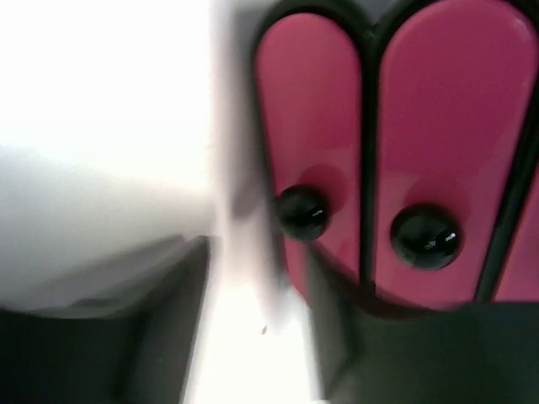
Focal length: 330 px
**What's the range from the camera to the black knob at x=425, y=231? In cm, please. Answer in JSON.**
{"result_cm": 14.2}

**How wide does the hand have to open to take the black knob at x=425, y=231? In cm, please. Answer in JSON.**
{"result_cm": 2.9}

